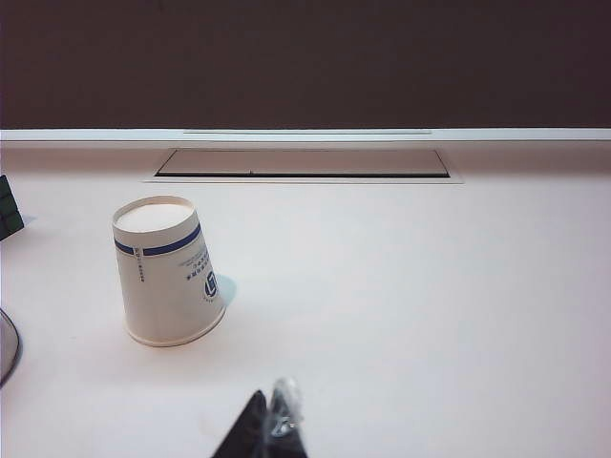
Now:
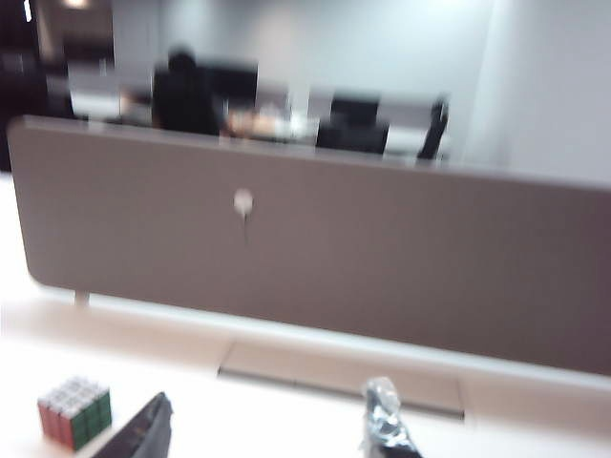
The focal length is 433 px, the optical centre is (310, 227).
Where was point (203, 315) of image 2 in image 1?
[133, 129]
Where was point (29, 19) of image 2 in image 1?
out of view
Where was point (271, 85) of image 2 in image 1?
out of view
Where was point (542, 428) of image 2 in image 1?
[535, 169]
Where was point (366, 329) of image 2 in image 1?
[326, 109]
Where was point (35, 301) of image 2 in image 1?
out of view
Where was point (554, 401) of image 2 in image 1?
[543, 149]
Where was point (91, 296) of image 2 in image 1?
out of view
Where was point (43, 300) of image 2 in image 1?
out of view
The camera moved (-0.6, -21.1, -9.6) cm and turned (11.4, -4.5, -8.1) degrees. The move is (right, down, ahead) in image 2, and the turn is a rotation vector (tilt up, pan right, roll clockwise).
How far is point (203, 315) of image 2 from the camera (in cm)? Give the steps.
Match in image 1: (133, 129)
Lens distortion: small
Without the rotation = (133, 129) rotated by (-11.4, 4.5, 8.1) degrees = (185, 198)
Parallax in y = 198 - 315 = -117 px
Pixels from centre = 198 - 227 = -29 px
Depth = (focal length * move down - pixels from centre * move ahead) / parallax = (433 * (-21.1) - (-29) * (-9.6)) / (-117) = (-9136.3 - 278.4) / (-117) = -9414.7 / (-117) = 80.5 cm
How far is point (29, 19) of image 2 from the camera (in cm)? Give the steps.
Match in image 1: out of view, so can't triangulate
Depth by eye: about 374.3 cm
